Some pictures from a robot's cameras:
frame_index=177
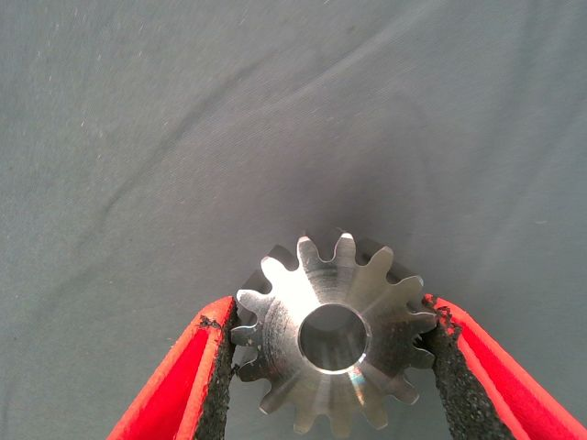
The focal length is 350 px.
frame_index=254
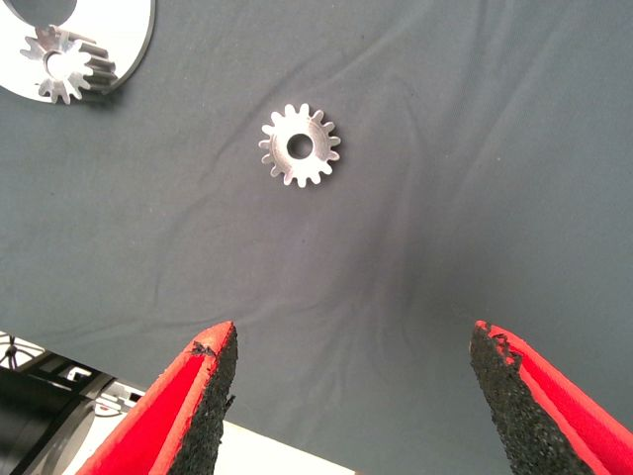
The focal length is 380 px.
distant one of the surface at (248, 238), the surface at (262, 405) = surface at (262, 405)
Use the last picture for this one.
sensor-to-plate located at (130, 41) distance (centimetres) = 24
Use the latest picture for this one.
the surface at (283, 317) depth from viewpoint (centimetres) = 30
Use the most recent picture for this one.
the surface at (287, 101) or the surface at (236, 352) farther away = surface at (287, 101)
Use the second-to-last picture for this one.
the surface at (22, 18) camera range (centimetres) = 13
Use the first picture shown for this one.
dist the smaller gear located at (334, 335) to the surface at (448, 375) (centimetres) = 3
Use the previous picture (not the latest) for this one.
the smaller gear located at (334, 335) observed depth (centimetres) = 9
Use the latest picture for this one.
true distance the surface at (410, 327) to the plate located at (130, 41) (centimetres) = 28
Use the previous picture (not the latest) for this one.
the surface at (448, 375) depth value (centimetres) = 8
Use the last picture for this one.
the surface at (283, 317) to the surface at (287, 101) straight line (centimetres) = 16
